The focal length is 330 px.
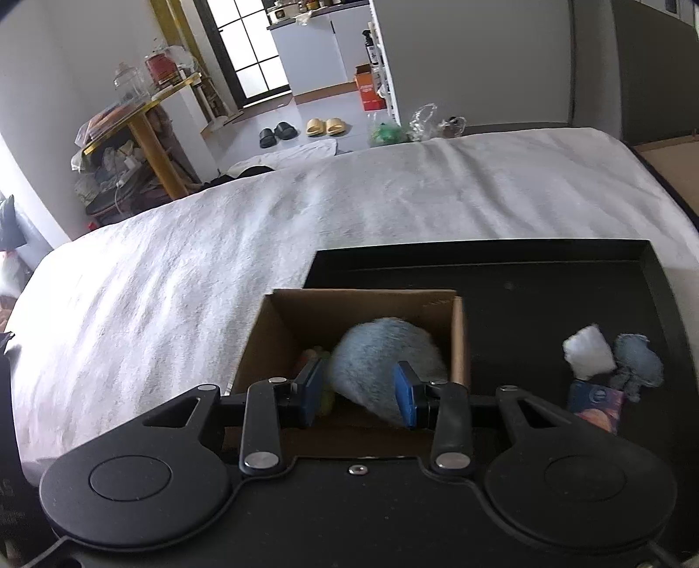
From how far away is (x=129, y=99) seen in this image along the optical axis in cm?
83.4

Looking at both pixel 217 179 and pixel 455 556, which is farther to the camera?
pixel 217 179

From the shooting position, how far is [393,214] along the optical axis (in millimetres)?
442

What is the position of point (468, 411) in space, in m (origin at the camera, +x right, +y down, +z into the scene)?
(0.028, 0.032, 0.075)

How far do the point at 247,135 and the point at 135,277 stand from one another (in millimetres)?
2002

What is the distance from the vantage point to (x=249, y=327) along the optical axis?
14.31 inches

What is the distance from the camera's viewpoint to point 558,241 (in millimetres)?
291

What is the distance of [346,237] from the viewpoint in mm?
432

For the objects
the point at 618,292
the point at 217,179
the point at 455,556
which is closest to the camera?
the point at 455,556

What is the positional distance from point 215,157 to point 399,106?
4.650ft

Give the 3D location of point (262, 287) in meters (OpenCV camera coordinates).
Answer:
(-0.124, 0.001, 0.405)

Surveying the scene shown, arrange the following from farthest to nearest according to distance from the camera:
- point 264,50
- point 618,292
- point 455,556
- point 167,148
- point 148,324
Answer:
point 264,50 > point 167,148 > point 148,324 > point 618,292 > point 455,556

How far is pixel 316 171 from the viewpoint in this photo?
22.57 inches

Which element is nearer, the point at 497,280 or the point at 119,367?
the point at 497,280

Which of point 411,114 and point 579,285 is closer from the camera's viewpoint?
point 579,285

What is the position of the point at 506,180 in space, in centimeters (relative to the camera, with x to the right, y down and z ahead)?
(22.1, -16.0, 43.3)

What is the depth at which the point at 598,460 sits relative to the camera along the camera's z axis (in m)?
0.05

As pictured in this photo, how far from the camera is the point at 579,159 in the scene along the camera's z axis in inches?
16.44

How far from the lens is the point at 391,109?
148.2 cm

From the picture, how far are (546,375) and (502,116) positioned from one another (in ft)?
4.74

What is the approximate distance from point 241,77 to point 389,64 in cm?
212.9

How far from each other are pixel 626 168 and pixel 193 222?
0.81 meters

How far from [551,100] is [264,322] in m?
1.64
